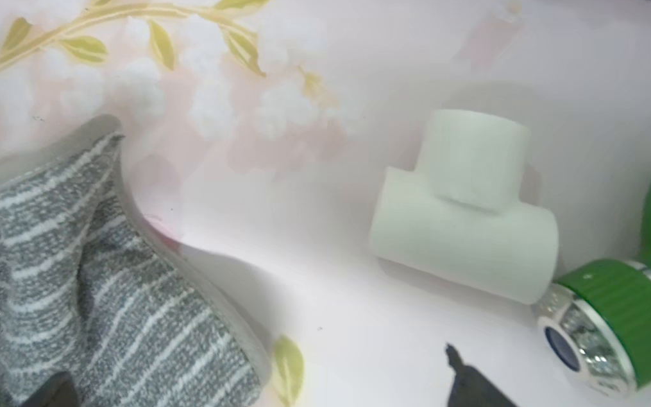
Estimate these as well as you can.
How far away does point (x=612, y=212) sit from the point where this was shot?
approx. 20.1cm
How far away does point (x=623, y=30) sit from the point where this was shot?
approx. 20.3cm
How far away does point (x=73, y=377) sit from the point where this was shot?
approx. 18.9cm
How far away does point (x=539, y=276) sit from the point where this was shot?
approx. 16.5cm
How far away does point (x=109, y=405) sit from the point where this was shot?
approx. 19.0cm
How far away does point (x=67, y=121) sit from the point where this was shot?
approx. 20.5cm
